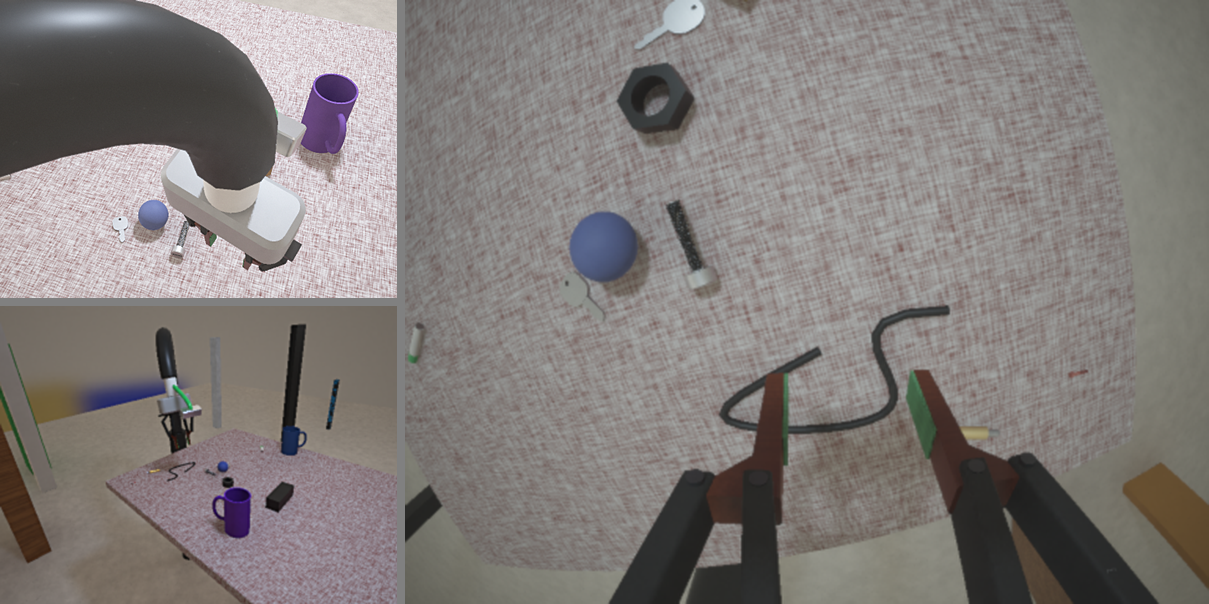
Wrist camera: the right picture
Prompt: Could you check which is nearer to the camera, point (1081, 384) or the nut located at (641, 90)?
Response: The nut located at (641, 90), I think.

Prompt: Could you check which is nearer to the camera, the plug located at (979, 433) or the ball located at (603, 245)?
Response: The ball, I think.

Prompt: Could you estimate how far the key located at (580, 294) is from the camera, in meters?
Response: About 0.255 m.

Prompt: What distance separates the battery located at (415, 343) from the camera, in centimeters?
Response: 26.3 cm from the camera.

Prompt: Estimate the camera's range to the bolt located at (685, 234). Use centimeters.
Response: Depth: 23.7 cm.

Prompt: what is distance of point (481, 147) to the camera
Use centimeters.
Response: Point (481, 147) sits about 23.4 cm away.

